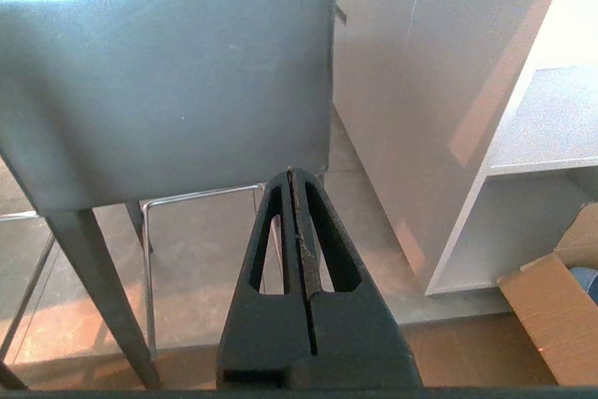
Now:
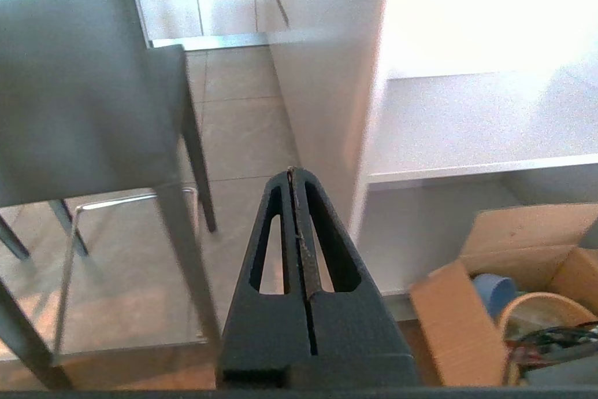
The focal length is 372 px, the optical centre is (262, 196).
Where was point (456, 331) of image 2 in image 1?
[562, 322]
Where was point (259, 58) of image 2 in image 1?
hidden
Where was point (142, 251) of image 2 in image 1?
[208, 247]
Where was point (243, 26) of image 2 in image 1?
hidden
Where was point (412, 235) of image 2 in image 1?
[489, 229]
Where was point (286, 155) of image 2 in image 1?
[337, 153]
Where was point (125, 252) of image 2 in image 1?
[191, 249]
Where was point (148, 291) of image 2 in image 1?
[221, 287]
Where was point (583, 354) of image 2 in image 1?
out of view
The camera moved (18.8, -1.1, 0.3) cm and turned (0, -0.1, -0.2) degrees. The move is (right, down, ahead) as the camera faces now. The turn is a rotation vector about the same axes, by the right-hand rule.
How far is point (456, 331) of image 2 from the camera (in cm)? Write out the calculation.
In image 1: (562, 322)
Lens distortion: small
Without the rotation = (562, 322) rotated by (0, 0.1, 0.2) degrees = (563, 323)
Disparity in x = 563 - 456 = 107 px
Pixels from centre = 563 - 262 = 301 px
Depth = (focal length × move right - pixels from centre × move ahead) / disparity = (372 × 18.8 - 301 × 0.3) / 107 = (6993.6 - 90.3) / 107 = 6903.3 / 107 = 64.5 cm
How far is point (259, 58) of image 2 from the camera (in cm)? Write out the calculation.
In image 1: hidden, so can't triangulate
Depth ≈ 193.6 cm
